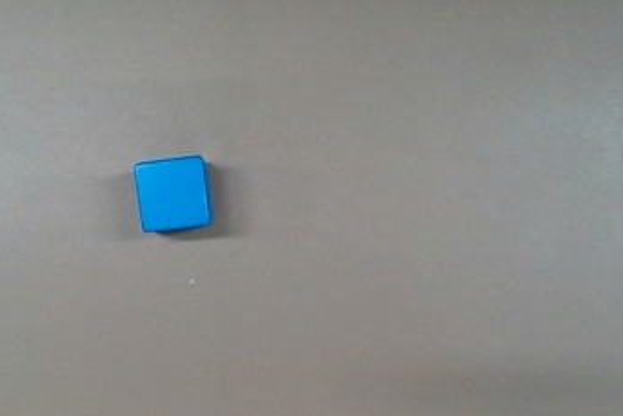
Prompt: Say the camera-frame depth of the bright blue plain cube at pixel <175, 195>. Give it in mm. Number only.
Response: 499

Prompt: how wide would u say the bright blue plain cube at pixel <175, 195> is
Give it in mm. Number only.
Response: 49

